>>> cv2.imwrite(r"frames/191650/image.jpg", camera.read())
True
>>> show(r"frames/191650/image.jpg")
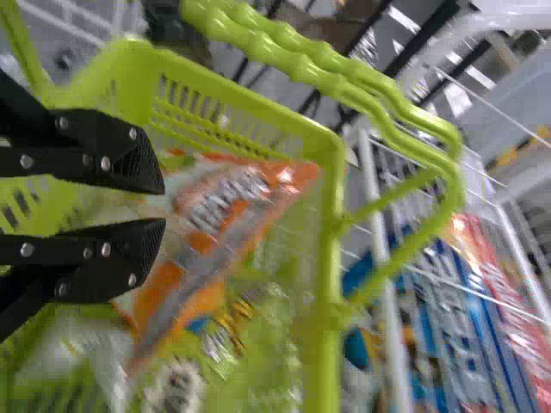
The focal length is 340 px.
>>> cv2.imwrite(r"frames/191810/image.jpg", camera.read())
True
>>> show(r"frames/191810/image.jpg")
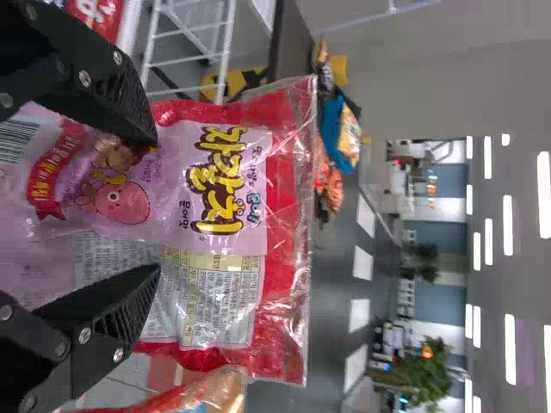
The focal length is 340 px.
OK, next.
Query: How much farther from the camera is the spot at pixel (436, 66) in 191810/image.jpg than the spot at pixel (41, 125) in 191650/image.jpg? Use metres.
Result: 1.301 m
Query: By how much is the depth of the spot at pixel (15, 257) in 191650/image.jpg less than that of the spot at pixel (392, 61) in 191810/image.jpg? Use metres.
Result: 1.338 m
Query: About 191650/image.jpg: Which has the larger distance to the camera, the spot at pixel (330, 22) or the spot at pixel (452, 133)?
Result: the spot at pixel (330, 22)
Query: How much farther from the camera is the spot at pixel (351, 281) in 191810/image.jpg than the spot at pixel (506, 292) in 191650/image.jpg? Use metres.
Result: 5.174 m
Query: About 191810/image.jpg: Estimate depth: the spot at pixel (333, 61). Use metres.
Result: 1.526 m
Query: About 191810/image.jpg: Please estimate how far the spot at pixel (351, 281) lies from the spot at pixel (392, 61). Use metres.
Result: 4.602 m
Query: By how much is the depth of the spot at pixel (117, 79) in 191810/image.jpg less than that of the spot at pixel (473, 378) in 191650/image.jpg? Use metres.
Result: 0.213 m
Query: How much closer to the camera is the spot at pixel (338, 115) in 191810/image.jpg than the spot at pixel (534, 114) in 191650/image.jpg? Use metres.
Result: 0.423 m
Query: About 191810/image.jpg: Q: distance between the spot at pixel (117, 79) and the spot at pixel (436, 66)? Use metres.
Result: 1.555 m
